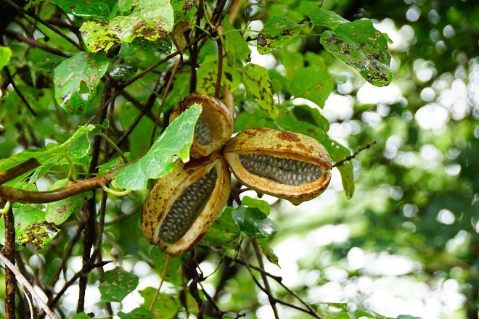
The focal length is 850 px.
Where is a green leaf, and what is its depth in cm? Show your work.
Location: (161, 152)
Endpoints: (125, 188), (201, 109)
Size in the image = √((201 − 125)² + (188 − 109)²) = 110 px
Real size ≈ 7.0 cm
Distance from the camera = focal length × real size / size in the image = 850 × 7.0 / 110 = 54.1 cm
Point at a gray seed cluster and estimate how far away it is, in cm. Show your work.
Location: (280, 169)
Endpoints: (239, 159), (318, 176)
Size in the image = √((318 − 239)² + (176 − 159)²) = 81 px
Real size ≈ 6.4 cm
Distance from the camera = focal length × real size / size in the image = 850 × 6.4 / 81 = 67.2 cm
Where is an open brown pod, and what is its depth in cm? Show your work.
Location: (280, 164)
Endpoints: (225, 148), (329, 177)
Size in the image = √((329 − 225)² + (177 − 148)²) = 108 px
Real size ≈ 8.4 cm
Distance from the camera = focal length × real size / size in the image = 850 × 8.4 / 108 = 66.1 cm
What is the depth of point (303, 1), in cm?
84.8
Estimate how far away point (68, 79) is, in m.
0.610
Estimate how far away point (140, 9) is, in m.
0.584
